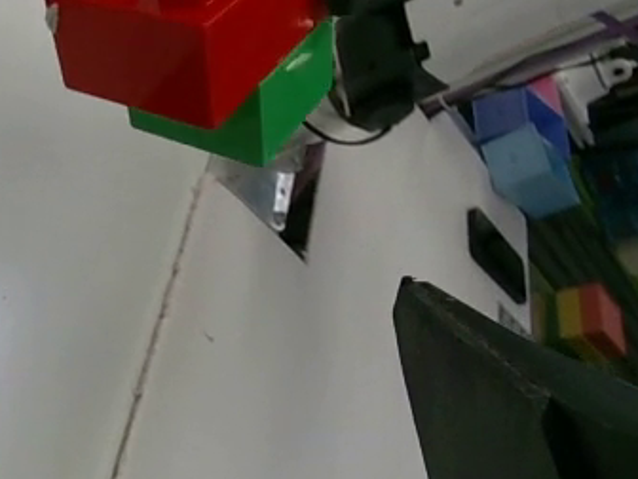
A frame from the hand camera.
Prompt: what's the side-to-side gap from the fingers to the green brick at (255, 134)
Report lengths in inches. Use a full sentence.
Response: In the left-right direction, the green brick at (255, 134) is displaced from the claw by 0.5 in to the right.

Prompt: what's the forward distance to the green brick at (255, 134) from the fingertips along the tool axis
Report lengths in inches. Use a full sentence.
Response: Along where the gripper points, the separation between its tips and the green brick at (255, 134) is 0.6 in.

